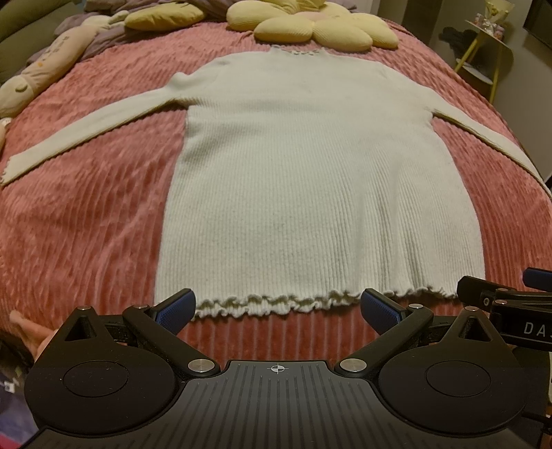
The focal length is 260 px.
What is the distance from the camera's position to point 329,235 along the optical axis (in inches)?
9.68

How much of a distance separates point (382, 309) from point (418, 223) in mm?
183

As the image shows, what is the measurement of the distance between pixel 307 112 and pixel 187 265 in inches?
10.55

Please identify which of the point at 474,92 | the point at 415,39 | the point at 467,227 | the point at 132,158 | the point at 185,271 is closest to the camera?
the point at 185,271

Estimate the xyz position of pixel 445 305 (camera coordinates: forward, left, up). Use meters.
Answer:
(0.222, -0.178, -0.081)

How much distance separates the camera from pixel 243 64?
0.431 m

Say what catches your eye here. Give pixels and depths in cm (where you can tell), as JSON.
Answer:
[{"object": "pale ribbed long-sleeved sweater", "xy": [310, 180], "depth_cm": 27.5}, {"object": "pink bedspread", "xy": [86, 225], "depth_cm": 25.0}, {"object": "long plush toy", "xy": [37, 69]}]

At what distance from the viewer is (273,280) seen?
0.226 m

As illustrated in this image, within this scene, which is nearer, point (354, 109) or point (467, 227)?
point (467, 227)

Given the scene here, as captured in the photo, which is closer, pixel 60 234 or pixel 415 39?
pixel 60 234

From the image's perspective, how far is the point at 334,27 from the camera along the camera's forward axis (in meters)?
0.509

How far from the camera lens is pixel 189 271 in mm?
218

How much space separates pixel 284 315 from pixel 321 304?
1.32 inches

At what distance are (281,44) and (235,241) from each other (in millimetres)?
558

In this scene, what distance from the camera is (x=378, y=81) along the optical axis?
42.9 centimetres

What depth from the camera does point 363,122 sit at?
13.52 inches

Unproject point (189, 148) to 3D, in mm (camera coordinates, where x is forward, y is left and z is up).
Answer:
(273, 99, 91)

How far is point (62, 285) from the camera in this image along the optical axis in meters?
0.209
